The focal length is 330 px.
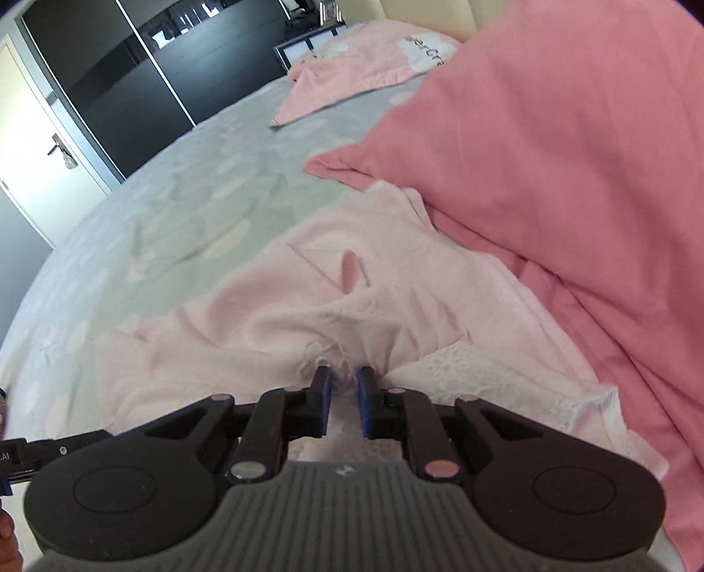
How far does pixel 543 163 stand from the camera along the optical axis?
153 mm

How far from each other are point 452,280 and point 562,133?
0.107m

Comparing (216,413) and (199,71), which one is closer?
(216,413)

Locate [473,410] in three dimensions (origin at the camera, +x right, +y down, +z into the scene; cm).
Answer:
(3.4, 3.1, 8.1)

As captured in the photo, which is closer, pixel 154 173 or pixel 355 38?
pixel 355 38

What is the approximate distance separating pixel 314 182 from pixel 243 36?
1.982 metres

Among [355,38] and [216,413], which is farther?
[355,38]

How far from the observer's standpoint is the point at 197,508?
0.139ft

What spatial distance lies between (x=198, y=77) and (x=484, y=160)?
2.198 meters

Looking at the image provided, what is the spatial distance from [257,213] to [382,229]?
0.227 m

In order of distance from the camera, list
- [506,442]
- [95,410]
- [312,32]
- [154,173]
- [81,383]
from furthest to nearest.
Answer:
[312,32]
[154,173]
[81,383]
[95,410]
[506,442]

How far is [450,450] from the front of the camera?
63mm

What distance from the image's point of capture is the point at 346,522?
0.043m

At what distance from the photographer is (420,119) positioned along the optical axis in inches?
9.77

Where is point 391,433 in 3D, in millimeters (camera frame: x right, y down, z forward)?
(12, 39, 89)

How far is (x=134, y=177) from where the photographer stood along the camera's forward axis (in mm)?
1042

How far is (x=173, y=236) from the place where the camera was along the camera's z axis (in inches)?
17.18

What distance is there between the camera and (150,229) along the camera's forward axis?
508 millimetres

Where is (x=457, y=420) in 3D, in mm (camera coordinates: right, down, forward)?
(30, 34, 82)

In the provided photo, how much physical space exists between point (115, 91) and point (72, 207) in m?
0.939

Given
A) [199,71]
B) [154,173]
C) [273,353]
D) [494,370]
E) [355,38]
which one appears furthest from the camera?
[199,71]

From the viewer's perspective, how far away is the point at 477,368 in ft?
0.393

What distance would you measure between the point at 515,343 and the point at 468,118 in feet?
0.531
